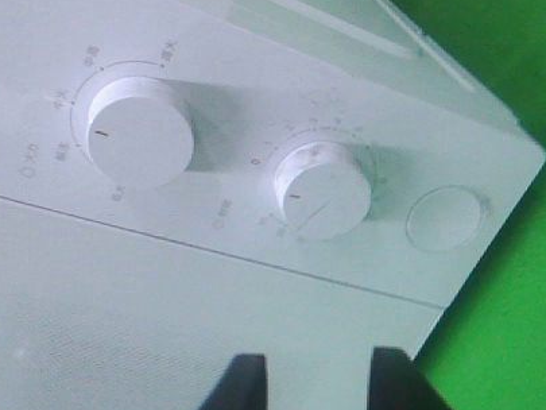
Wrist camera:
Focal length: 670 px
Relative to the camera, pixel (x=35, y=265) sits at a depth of 11in.
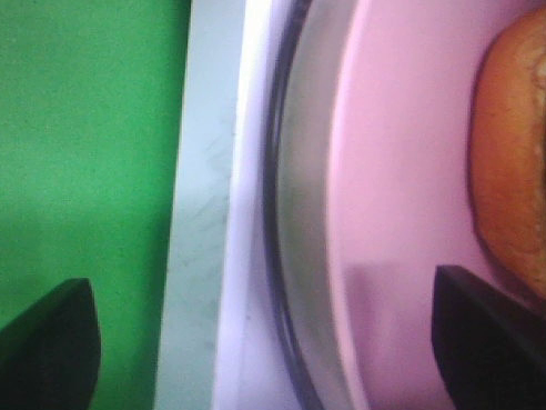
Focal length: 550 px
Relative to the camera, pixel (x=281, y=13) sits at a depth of 5in.
